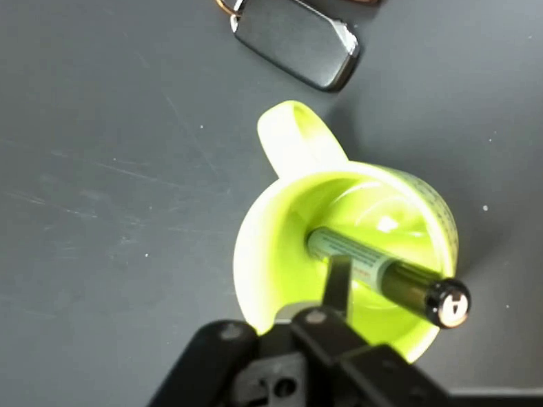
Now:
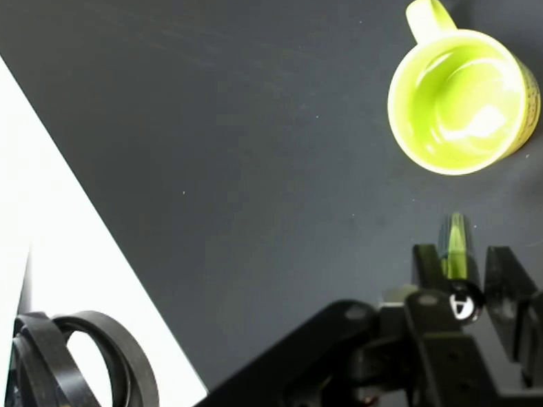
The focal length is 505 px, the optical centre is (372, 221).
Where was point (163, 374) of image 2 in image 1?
out of view
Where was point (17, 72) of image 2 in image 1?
out of view
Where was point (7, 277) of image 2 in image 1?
out of view
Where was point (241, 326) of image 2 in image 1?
out of view
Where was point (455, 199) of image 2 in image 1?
hidden
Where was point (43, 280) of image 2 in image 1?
out of view
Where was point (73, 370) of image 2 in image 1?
out of view
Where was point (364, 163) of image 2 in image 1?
[219, 320]
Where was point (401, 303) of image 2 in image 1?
on the gripper
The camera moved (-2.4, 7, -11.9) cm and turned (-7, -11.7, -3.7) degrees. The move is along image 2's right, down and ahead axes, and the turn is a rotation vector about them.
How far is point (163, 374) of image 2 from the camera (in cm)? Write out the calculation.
Same point in image 1: out of view, so can't triangulate
Estimated depth ≈ 61.9 cm
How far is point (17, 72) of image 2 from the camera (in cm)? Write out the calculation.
Same point in image 1: out of view, so can't triangulate
Estimated depth ≈ 61.7 cm
